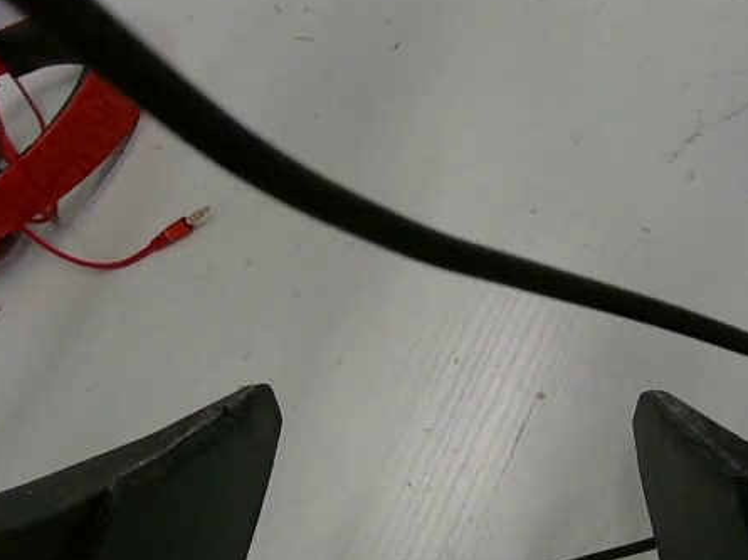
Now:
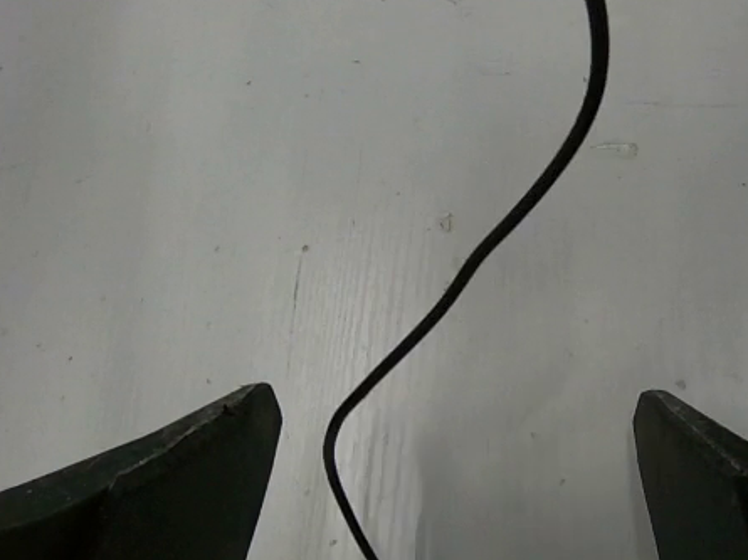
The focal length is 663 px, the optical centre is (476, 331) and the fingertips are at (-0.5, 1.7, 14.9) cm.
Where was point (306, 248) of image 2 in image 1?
[542, 396]
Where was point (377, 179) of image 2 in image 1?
[632, 356]
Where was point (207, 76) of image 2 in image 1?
[495, 189]
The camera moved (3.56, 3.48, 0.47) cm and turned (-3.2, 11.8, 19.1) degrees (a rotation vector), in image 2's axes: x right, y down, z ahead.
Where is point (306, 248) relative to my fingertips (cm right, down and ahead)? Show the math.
Same point in image 1: (542, 396)
Lens distortion: small
With the camera's turn undone = (542, 396) rotated by (3.2, -11.8, -19.1) degrees = (419, 357)
Disparity in x = 419 - 306 = 113 px
Pixels from centre = 419 - 476 = -57 px
Depth = (focal length * move right - pixels from centre * move ahead) / disparity = (663 * 3.56 - (-57) * 0.47) / 113 = (2360.28 - (-26.79)) / 113 = 2387.07 / 113 = 21.1 cm
Right of the camera = (x - centre x) * depth / focal length = (306 - 476) * 21.1 / 663 = -5.4 cm
Down from the camera = (y - centre y) * depth / focal length = (248 - 331) * 21.1 / 663 = -2.6 cm
Offset = (right, down, depth) - fingertips = (-5.4, -2.6, 21.1) - (-0.5, 1.7, 14.9) = (-4.9, -4.3, 6.2) cm
Is that point where the fingertips would close? no
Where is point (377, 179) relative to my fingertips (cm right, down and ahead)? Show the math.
Same point in image 1: (632, 356)
Lens distortion: small
With the camera's turn undone = (632, 356) rotated by (3.2, -11.8, -19.1) degrees = (489, 290)
Disparity in x = 489 - 377 = 112 px
Pixels from centre = 489 - 476 = 13 px
Depth = (focal length * move right - pixels from centre * move ahead) / disparity = (663 * 3.56 - 13 * 0.47) / 112 = (2360.28 - 6.11) / 112 = 2354.17 / 112 = 21.0 cm
Right of the camera = (x - centre x) * depth / focal length = (377 - 476) * 21.0 / 663 = -3.1 cm
Down from the camera = (y - centre y) * depth / focal length = (179 - 331) * 21.0 / 663 = -4.8 cm
Offset = (right, down, depth) - fingertips = (-3.1, -4.8, 21.0) - (-0.5, 1.7, 14.9) = (-2.6, -6.5, 6.1) cm
Is that point where the fingertips would close? no
